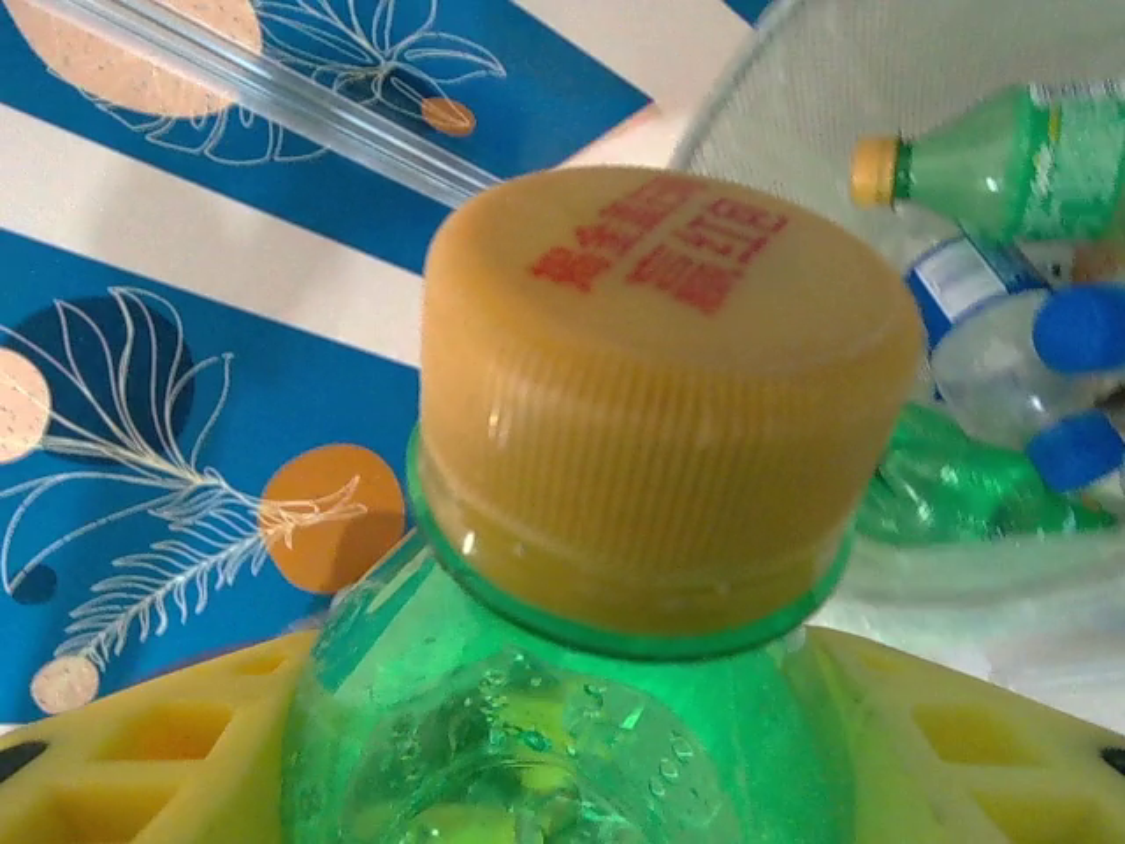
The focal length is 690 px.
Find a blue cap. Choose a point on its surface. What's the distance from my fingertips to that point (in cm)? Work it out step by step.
Where the fingertips would meet: pixel (569, 669), depth ~ 9.4 cm
Blue cap: pixel (1080, 449), depth ~ 26.0 cm
Ahead = object depth - fingertip depth = 26.0 - 9.4 = 16.6 cm
Right of the fingertips ~ 19.7 cm
Down from the fingertips ~ -2.3 cm
Straight-line distance = sqrt(ahead**2 + right**2 + down**2) = sqrt(16.6**2 + 19.7**2 + (-2.3)**2) = 25.9 cm
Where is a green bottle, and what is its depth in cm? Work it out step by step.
Pixel: (1029, 166)
Edges: (987, 99), (990, 237)
Size in pixels = sqrt((990 - 987)**2 + (237 - 99)**2) = 138 px
Real size ~ 5.6 cm
Distance = focal length * real size / size in pixels = 690 * 5.6 / 138 = 28.0 cm
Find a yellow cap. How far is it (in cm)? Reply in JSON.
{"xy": [670, 361], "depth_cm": 5.3}
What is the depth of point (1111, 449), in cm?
25.8
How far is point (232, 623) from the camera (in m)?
0.681
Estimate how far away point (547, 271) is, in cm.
6.0
